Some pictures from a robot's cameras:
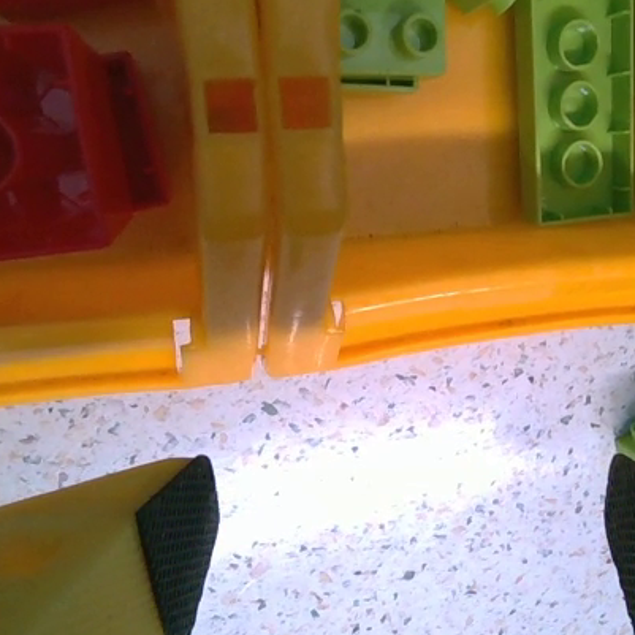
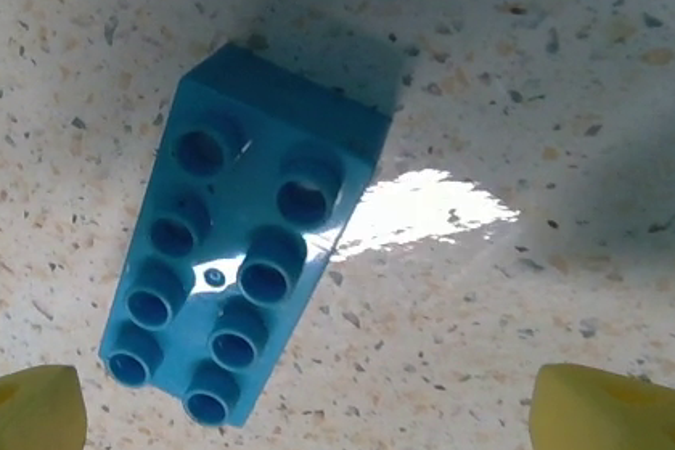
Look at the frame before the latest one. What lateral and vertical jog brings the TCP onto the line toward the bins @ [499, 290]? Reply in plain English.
Translate 0.019 meters right and 0.005 meters up.
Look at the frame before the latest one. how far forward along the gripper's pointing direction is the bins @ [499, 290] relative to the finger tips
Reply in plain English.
0.053 meters or so.
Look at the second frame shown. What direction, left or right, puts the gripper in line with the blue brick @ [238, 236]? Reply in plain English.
left
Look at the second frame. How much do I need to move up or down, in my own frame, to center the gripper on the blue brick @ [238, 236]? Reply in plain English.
Nudge it 0.015 meters up.
